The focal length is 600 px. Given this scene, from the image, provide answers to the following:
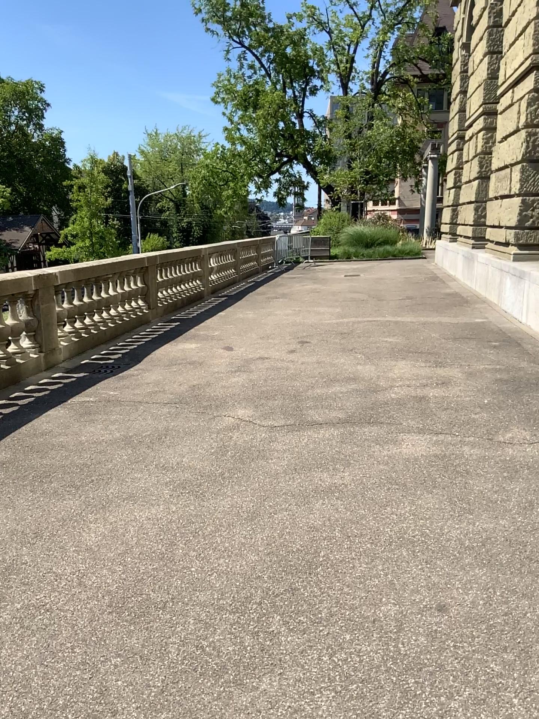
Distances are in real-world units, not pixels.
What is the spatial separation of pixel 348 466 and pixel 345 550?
3.12 feet

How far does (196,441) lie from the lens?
4.15m

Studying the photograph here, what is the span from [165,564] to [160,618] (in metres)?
0.38

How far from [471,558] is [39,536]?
206cm

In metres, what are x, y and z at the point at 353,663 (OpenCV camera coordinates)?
(0.29, 1.06, 2.03)

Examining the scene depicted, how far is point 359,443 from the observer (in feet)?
13.1

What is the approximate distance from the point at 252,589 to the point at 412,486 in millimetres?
1293

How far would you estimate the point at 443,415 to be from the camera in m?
4.50

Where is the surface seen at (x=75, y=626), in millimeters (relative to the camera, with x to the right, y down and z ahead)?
(-728, 1038, 2258)

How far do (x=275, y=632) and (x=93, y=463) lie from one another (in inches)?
81.0

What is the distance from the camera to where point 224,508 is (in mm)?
3135

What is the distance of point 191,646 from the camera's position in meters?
2.14

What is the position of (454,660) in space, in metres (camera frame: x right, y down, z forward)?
(0.64, 1.05, 2.04)

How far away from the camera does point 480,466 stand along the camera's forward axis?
3635mm

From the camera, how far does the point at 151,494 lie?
3352 mm

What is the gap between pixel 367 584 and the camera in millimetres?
2467

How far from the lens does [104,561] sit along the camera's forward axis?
106 inches
